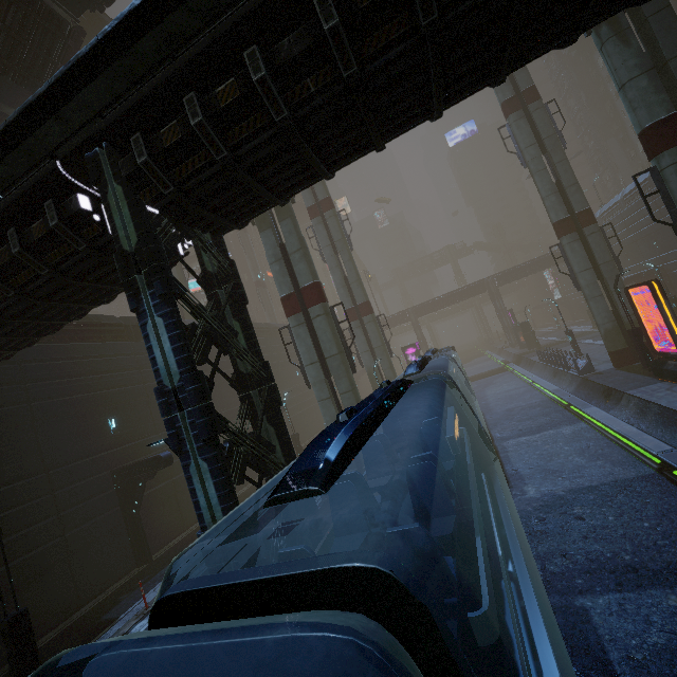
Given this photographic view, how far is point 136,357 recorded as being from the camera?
21219mm

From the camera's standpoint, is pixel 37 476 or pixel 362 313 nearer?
pixel 37 476

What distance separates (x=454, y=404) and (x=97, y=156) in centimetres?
1028

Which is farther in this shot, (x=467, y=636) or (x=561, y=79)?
(x=561, y=79)

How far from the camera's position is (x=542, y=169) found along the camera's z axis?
73.3ft

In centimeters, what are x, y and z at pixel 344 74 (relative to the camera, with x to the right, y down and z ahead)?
(9, -430, 551)

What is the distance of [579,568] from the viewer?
344 inches

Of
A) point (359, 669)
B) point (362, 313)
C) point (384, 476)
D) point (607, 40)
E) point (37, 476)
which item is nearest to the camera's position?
point (359, 669)

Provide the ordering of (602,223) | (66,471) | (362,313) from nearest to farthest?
1. (66,471)
2. (362,313)
3. (602,223)

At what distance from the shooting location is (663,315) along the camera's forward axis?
598 inches

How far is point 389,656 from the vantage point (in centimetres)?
139

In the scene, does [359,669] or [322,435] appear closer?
[359,669]

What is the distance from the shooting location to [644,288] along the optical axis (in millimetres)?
38656

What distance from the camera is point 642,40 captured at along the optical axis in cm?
1239

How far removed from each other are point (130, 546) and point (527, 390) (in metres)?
29.6

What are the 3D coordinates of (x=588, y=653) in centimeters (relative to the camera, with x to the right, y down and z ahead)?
(492, 619, 666)

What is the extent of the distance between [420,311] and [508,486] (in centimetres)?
4617

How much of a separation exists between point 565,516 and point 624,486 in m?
2.49

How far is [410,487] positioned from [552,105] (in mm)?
103619

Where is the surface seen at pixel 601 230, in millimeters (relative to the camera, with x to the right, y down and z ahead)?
(16757, -6912, 21578)

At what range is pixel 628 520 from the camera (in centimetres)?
977

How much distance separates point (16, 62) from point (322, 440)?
85.8 feet

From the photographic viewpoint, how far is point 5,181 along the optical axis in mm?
7426
